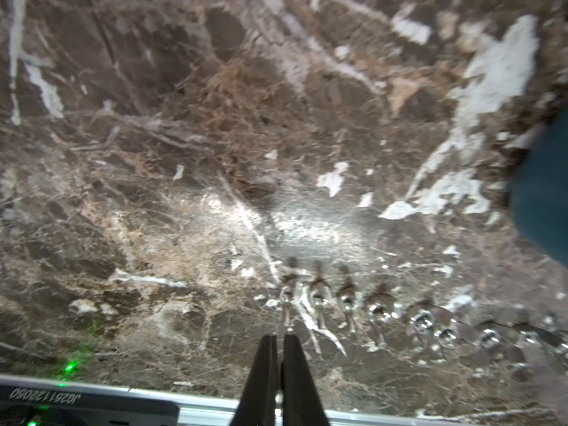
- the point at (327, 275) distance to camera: 159 millimeters
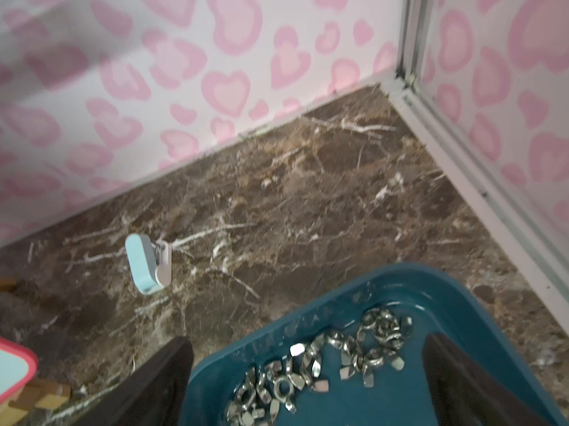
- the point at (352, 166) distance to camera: 317 millimeters
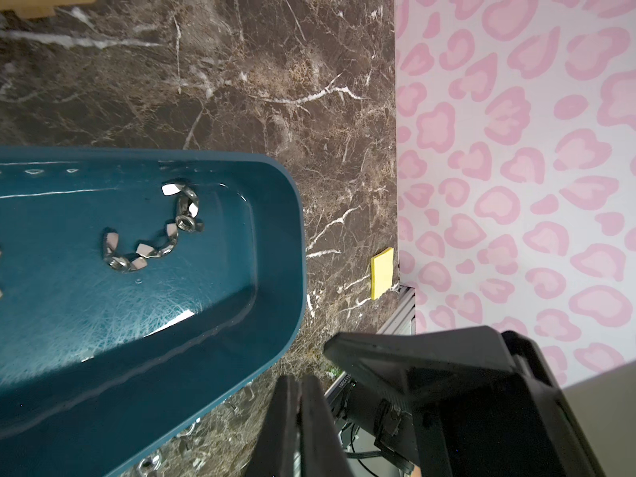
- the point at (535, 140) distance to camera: 494 millimeters
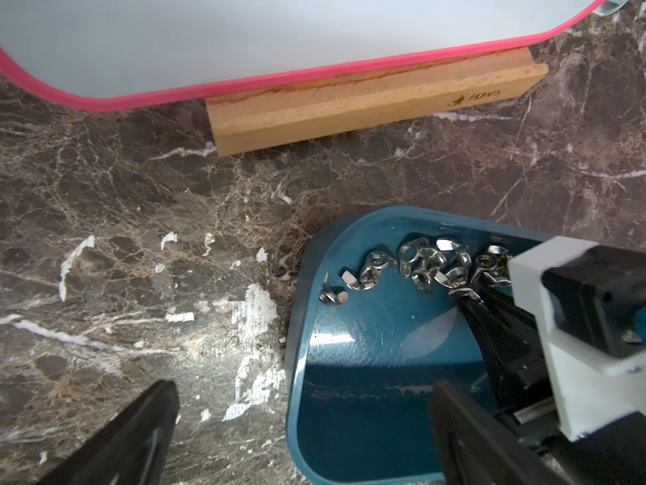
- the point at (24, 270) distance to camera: 144 millimeters
